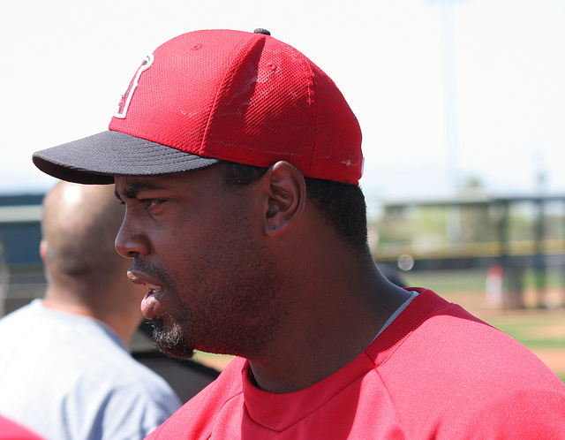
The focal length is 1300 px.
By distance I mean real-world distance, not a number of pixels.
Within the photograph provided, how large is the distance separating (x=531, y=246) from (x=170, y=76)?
144ft

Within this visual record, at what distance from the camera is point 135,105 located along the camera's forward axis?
3.23 m

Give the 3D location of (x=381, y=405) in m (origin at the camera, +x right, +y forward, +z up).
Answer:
(0.21, 2.80, -0.40)

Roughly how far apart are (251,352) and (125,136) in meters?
0.63

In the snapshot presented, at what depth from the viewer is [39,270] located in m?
22.4

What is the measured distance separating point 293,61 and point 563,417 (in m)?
1.21

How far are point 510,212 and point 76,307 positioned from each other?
36.5m

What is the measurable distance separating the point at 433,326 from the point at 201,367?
3452 millimetres

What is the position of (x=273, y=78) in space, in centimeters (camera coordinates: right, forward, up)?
(-2, 317, 35)

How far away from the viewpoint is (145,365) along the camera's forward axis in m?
7.13

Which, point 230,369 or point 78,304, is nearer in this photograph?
point 230,369

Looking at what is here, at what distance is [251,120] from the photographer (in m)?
3.09

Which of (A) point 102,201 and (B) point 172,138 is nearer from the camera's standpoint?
(B) point 172,138

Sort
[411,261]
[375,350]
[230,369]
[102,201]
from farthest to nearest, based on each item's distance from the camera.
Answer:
[411,261] > [102,201] > [230,369] > [375,350]

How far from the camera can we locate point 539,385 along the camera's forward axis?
262 centimetres

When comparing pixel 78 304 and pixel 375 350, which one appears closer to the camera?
pixel 375 350

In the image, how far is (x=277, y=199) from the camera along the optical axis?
10.5 feet

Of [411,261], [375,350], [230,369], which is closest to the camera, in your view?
[375,350]

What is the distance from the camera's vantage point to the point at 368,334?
319 cm

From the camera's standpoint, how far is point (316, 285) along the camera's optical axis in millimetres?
3287

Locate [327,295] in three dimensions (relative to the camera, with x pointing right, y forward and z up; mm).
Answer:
(115, 3285, -190)

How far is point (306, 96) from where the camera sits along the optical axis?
3189mm

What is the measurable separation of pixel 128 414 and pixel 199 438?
148 cm
